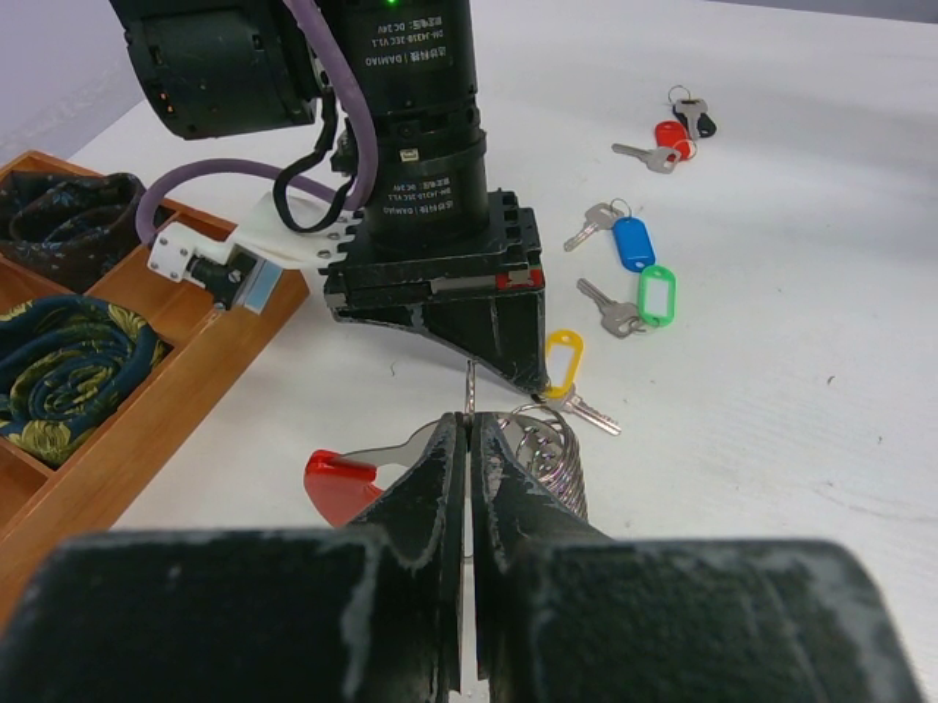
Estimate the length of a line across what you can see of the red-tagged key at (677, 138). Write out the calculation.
Real span: about 3.5 cm
Edges: (657, 127), (696, 149)
Span in pixels = sqrt((696 - 657)^2 + (149 - 127)^2) = 45 px
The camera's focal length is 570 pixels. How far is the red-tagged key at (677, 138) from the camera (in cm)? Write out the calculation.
Depth = focal length * real span / span in pixels = 570 * 3.5 / 45 = 44.3 cm
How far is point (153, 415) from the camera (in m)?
0.302
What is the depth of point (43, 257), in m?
0.336
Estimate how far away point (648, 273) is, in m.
0.363
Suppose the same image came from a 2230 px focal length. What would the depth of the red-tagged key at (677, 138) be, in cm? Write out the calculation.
Depth = focal length * real span / span in pixels = 2230 * 3.5 / 45 = 173.4 cm
